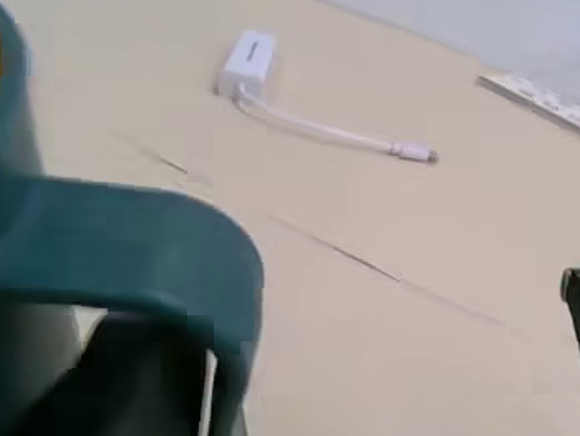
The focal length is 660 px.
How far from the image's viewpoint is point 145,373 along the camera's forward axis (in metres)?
0.07

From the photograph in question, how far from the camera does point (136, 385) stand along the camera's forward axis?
65 millimetres

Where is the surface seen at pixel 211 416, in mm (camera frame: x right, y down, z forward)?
(-10, 25, 82)

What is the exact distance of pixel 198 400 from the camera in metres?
0.08

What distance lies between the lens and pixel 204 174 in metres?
0.29

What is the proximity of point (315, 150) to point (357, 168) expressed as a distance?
0.078 feet

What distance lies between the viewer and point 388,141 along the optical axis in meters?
0.35

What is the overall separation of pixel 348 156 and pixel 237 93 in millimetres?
70

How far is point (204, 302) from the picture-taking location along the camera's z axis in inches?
2.81

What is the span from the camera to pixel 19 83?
7.7 centimetres

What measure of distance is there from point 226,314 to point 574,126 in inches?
15.69

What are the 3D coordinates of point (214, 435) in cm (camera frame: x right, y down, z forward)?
(-1.0, 2.8, 8.3)

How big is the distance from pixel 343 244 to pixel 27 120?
7.63 inches

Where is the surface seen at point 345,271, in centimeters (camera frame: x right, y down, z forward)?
(2.1, 2.0, 24.9)

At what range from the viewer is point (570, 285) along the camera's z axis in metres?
0.10

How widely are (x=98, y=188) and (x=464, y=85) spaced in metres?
0.41

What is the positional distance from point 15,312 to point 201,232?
0.02 m

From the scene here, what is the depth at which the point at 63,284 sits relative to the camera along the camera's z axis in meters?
0.07
